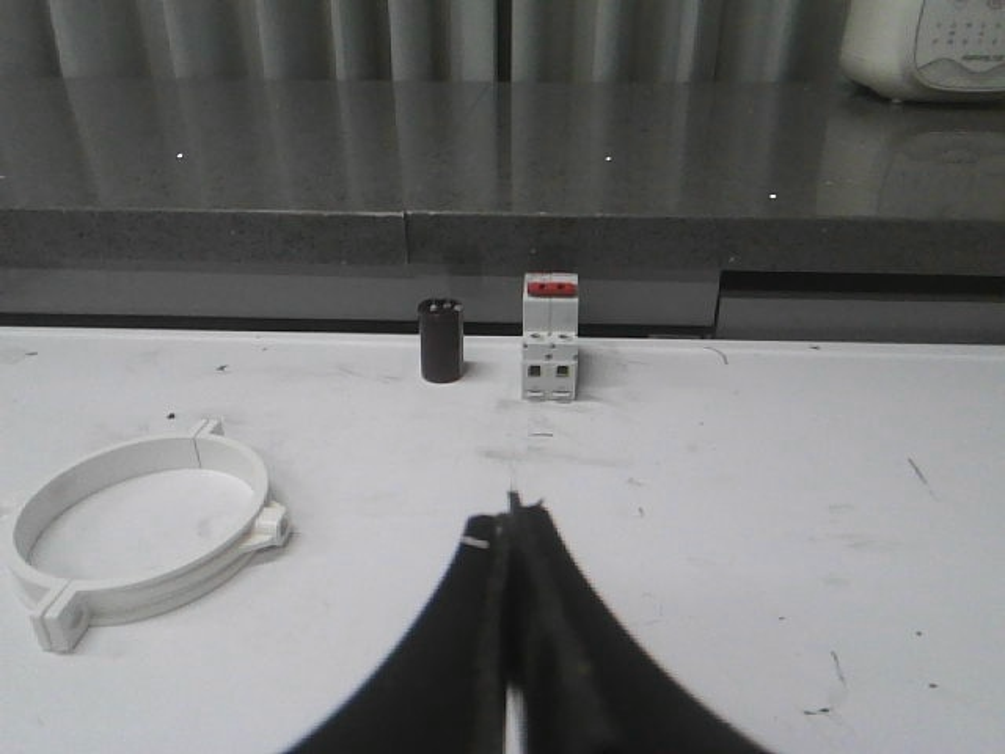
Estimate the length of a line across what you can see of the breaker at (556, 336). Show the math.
True size ~ 3.4 cm
Edge pixels: (524, 336), (577, 337)
Size in the image = sqrt((577 - 524)**2 + (337 - 336)**2) = 53 px
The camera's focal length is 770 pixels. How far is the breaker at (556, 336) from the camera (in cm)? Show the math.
Depth = focal length * true size / size in the image = 770 * 3.4 / 53 = 49.4 cm
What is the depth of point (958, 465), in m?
0.44
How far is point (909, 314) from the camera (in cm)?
56.9
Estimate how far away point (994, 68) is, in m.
0.82
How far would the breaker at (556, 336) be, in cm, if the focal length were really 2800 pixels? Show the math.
Depth = focal length * true size / size in the image = 2800 * 3.4 / 53 = 179.6 cm
